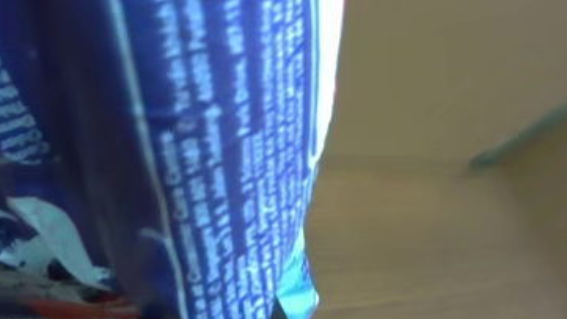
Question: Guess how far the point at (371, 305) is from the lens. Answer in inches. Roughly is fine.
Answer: 21 in

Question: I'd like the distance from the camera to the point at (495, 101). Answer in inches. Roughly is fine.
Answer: 24 in

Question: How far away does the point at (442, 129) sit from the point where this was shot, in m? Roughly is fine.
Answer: 0.63 m

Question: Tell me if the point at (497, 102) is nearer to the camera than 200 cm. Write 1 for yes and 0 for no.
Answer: 1

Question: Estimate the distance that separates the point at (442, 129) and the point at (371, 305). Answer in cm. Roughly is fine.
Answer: 23 cm

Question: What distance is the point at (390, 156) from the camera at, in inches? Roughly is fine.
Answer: 26 in

